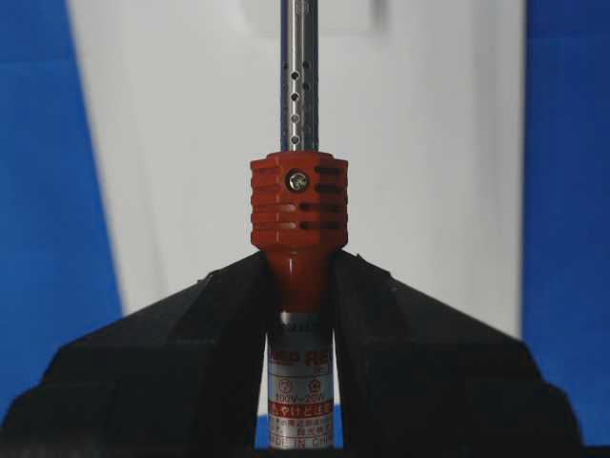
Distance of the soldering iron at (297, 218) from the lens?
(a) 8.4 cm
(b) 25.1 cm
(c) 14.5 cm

c

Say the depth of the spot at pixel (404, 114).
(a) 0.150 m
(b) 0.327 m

b

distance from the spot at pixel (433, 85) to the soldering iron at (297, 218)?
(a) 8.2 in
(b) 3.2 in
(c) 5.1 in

a

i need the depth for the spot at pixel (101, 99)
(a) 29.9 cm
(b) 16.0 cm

a

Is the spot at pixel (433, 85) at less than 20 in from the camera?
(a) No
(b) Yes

b

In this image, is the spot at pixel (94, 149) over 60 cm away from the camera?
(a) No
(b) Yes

a

